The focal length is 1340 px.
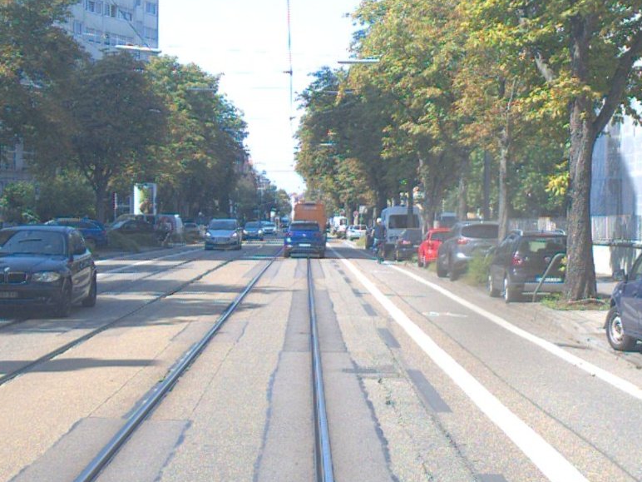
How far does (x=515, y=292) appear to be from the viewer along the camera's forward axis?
28.5 metres

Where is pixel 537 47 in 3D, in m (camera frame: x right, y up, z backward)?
(4.18, 3.54, -25.81)

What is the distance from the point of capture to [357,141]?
75.9m

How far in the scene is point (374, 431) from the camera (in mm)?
10304

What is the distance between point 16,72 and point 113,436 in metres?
40.7

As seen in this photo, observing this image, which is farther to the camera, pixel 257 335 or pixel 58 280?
pixel 58 280

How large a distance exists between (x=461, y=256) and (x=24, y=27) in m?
21.7

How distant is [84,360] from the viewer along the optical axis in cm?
1528

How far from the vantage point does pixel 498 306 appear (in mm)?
28513

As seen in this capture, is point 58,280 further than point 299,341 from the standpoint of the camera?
Yes

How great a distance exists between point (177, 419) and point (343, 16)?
47597 millimetres

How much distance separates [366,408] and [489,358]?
520 centimetres

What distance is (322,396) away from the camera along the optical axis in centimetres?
1268

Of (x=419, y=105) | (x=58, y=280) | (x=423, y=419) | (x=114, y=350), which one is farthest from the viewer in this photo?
(x=419, y=105)

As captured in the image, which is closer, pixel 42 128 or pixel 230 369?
pixel 230 369

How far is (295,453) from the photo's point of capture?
931 cm

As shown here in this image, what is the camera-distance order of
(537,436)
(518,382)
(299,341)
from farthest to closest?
(299,341), (518,382), (537,436)

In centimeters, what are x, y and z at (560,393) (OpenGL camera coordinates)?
(239, -144, -1337)

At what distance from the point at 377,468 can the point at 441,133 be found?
36560 mm

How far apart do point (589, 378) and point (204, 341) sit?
5.65 m

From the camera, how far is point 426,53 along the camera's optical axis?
43.5 meters

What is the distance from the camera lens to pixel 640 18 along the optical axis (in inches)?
1029

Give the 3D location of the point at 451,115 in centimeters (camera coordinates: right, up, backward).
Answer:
(426, 391, -4383)
